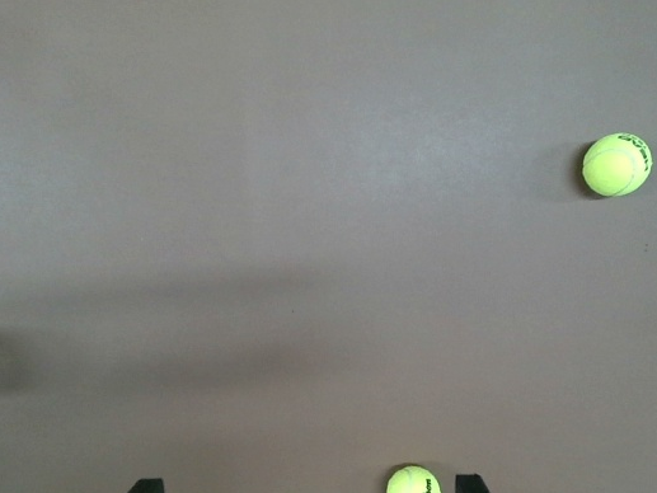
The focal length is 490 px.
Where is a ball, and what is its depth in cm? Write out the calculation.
Position in the image: (618, 163)
Edge pixels: (603, 137), (631, 192)
Size in pixels = sqrt((631 - 603)^2 + (192 - 137)^2) = 62 px
Actual size: about 6.6 cm
Distance = focal length * actual size / size in pixels = 490 * 6.6 / 62 = 52.2 cm
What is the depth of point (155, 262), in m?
0.585
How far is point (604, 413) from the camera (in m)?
0.630
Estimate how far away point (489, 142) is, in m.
0.558
